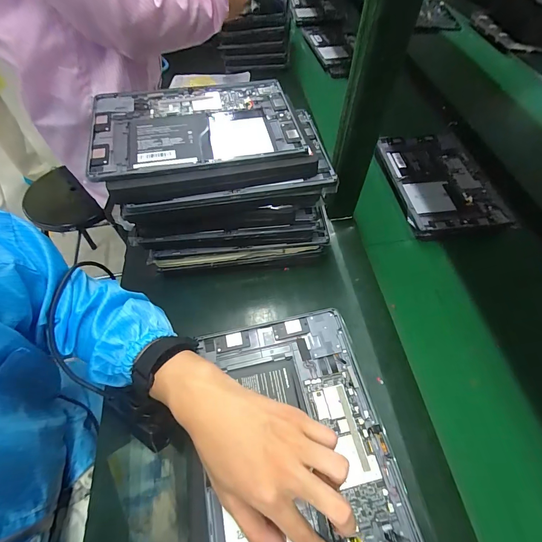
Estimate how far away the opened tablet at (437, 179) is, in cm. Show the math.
Endpoints: (377, 141), (515, 225)
True span ≈ 30.5 cm
Span in the image = sqrt((515 - 377)^2 + (225 - 141)^2) = 162 px
Focal length ≈ 320 px
Distance = focal length * true span / span in the image = 320 * 30.5 / 162 = 60.2 cm
